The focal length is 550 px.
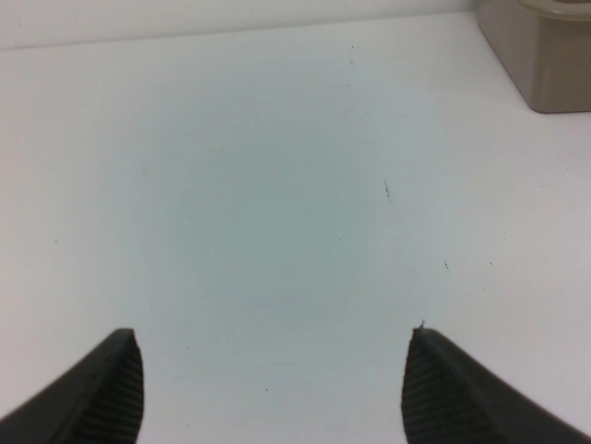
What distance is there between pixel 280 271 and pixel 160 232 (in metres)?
0.08

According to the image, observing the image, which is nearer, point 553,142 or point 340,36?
point 553,142

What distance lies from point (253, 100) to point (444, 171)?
16.1cm

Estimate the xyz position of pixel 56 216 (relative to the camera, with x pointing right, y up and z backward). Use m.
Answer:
(-0.149, 0.003, -0.340)

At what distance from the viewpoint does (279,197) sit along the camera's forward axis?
1.164 ft

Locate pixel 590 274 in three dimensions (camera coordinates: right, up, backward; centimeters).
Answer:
(15.7, -2.8, -30.8)

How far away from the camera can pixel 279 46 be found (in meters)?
0.51

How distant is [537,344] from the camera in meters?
0.27

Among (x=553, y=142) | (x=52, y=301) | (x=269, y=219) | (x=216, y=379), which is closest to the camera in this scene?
(x=216, y=379)

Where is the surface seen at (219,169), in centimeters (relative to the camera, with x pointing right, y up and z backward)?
(-5.2, 3.5, -37.6)

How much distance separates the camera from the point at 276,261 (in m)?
0.31

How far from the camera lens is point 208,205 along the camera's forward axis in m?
0.35

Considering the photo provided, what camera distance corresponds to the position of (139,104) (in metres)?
0.44

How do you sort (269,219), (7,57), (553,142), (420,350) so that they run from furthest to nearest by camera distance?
(7,57) > (553,142) > (269,219) > (420,350)

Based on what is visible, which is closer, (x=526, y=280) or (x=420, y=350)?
(x=420, y=350)

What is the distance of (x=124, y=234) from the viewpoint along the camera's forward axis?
1.079 feet

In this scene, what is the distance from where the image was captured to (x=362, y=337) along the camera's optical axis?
275 millimetres

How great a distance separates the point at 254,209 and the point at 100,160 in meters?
0.12

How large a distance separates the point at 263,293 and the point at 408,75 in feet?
0.86

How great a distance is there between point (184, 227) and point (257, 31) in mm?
281

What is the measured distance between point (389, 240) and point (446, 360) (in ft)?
0.74

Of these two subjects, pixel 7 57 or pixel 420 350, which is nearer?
pixel 420 350

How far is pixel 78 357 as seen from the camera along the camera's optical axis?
26.4 centimetres
